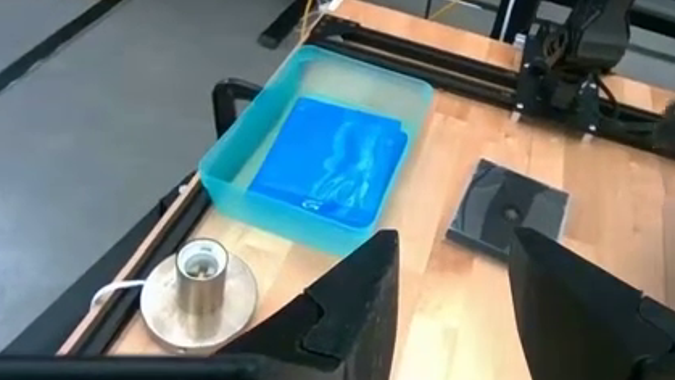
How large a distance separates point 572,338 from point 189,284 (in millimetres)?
398

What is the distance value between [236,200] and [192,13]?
6.441ft

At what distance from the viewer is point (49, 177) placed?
1677mm

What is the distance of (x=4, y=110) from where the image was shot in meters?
1.84

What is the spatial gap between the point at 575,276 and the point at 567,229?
0.57 metres

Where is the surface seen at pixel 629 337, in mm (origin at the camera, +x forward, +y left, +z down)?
(66, -39, 20)

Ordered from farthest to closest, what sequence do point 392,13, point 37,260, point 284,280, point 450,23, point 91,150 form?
1. point 450,23
2. point 91,150
3. point 37,260
4. point 392,13
5. point 284,280

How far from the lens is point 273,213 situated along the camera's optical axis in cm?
54.2

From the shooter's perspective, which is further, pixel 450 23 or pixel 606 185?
pixel 450 23

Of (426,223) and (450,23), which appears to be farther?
(450,23)

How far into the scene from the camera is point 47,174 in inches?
66.37

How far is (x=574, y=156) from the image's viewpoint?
27.00 inches

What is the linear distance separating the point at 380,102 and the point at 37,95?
5.267ft

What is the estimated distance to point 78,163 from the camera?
172.2cm

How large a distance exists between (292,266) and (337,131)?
0.19 metres

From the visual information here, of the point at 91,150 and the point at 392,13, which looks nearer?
the point at 392,13

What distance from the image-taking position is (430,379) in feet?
1.58

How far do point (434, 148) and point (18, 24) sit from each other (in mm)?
2060

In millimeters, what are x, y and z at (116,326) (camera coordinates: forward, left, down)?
(489, 188, 117)

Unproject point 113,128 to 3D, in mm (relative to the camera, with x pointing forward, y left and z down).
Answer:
(1828, 728, -209)

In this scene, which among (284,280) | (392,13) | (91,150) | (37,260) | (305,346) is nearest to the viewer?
(305,346)

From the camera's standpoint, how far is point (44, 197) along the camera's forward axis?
1.63 meters

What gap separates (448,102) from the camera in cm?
74.0
